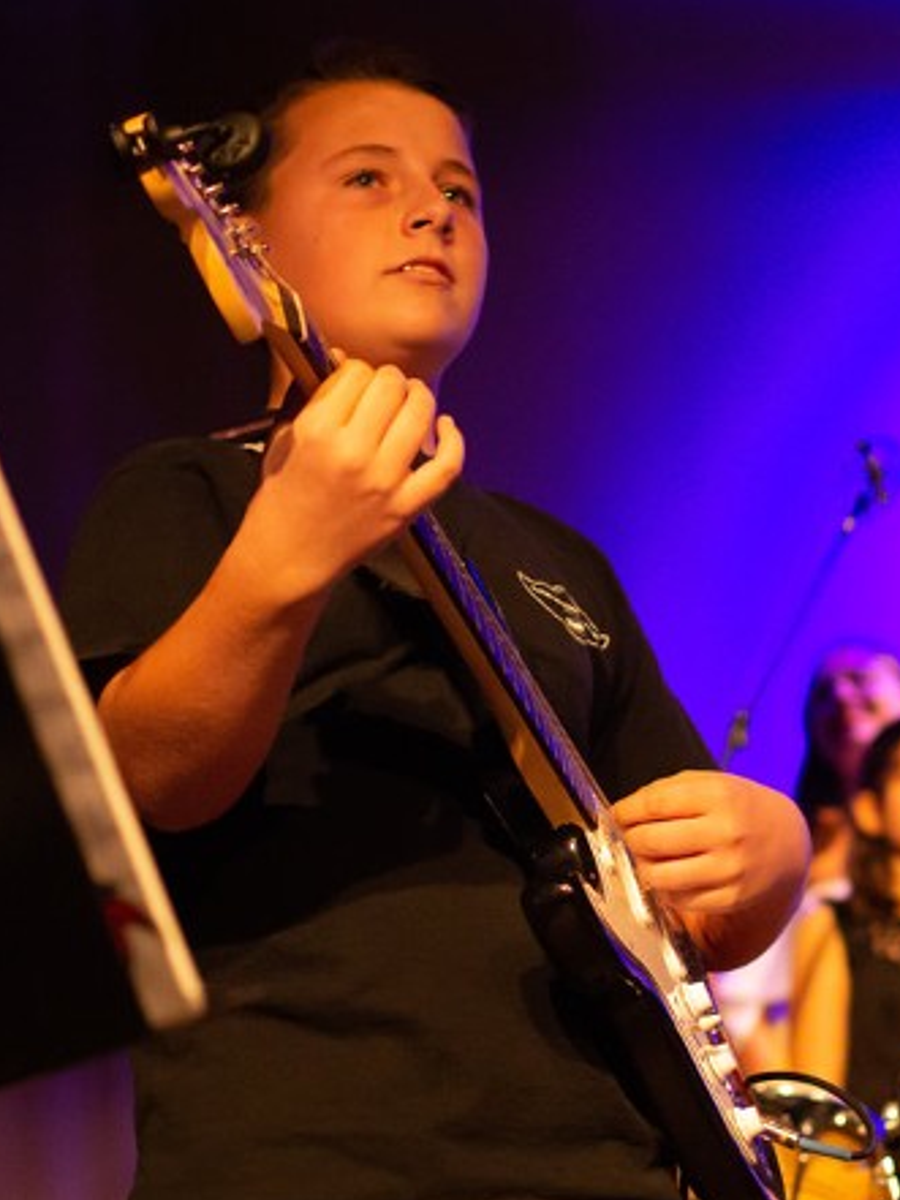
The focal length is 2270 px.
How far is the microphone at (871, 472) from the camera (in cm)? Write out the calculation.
Edge pixels: (871, 440), (877, 504)
Real size parallel to the image plane ~ 15.8 cm
Apparent size = sqrt((877 - 871)**2 + (504 - 440)**2) = 64 px
Distance from the camera = focal length * real size / apparent size = 2270 * 15.8 / 64 = 560.4 cm
